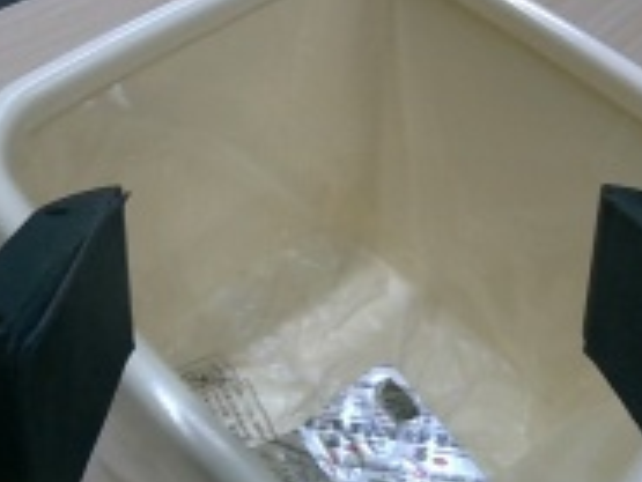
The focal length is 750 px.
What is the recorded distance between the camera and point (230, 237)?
27.7 centimetres

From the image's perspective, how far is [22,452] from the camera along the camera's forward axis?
6.8 centimetres

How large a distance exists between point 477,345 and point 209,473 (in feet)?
0.639

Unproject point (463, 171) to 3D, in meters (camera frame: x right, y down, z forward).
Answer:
(0.051, -0.025, 0.268)

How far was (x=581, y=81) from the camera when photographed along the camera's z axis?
214 mm

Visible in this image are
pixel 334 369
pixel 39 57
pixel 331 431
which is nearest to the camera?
pixel 331 431

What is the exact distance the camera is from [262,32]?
22.2 cm

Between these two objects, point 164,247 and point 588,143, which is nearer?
point 588,143

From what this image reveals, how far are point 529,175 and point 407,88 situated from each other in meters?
0.052

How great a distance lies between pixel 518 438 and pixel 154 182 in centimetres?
16.9

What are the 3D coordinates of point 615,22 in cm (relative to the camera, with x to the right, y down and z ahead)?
(18.8, -14.0, 47.4)

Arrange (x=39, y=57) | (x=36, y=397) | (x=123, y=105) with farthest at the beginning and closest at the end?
(x=39, y=57), (x=123, y=105), (x=36, y=397)

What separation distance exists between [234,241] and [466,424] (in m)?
0.113

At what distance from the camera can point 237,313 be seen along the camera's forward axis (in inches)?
11.99

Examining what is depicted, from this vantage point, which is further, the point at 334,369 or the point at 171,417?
the point at 334,369

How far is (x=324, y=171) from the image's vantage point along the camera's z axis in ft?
0.961

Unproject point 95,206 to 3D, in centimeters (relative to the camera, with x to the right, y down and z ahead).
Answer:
(-2.7, -0.4, 8.9)

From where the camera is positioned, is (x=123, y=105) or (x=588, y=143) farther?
(x=588, y=143)

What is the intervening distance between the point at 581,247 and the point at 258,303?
12.8cm

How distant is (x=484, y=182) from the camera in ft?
0.865

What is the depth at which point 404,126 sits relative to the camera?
27.6cm

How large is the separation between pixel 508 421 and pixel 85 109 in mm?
199

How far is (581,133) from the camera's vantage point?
8.81 inches
